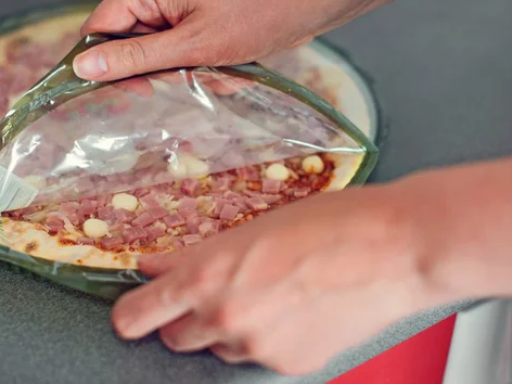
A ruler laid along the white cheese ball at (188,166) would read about 2 cm.
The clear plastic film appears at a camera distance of 65 cm.
